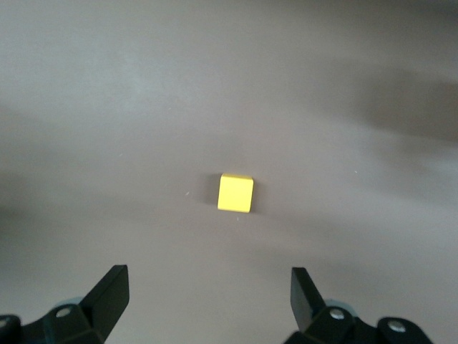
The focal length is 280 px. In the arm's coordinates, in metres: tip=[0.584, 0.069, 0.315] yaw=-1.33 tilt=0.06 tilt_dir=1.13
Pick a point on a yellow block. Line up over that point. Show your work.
Yellow block: pixel (236, 188)
Where the gripper would land: (230, 198)
Offset right in the picture ≈ 0.009 m
Offset up in the picture ≈ 0.016 m
Picture right, in the arm's axes = (cos(yaw), sin(yaw)) = (cos(-1.33), sin(-1.33)) = (0.238, -0.971)
Picture up, in the arm's axes = (-sin(yaw), cos(yaw)) = (0.971, 0.238)
Move = offset right × picture right + offset up × picture up = 0.009 × (0.238, -0.971) + 0.016 × (0.971, 0.238) = (0.018, -0.005) m
Target = tip + move = (0.584, 0.069) + (0.018, -0.005) = (0.602, 0.064) m
Distance to move = √(0.018² + (-0.005)²) = 0.019 m
Lined up already (within 0.02 m)? 0.019 < 0.02, so yes
